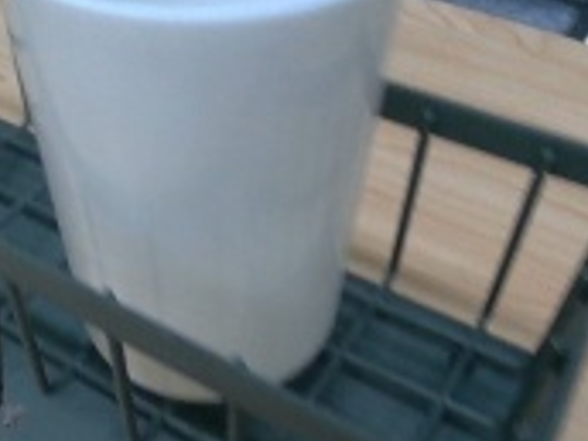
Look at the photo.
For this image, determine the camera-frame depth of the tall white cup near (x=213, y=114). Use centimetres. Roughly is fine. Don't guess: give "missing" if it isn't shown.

12 centimetres.

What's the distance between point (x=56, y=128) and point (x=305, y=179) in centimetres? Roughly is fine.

4 centimetres.

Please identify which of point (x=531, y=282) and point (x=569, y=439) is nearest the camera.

Point (x=569, y=439).

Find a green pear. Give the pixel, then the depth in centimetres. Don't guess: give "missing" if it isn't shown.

missing

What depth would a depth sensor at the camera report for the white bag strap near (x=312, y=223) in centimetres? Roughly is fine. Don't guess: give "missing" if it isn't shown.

missing

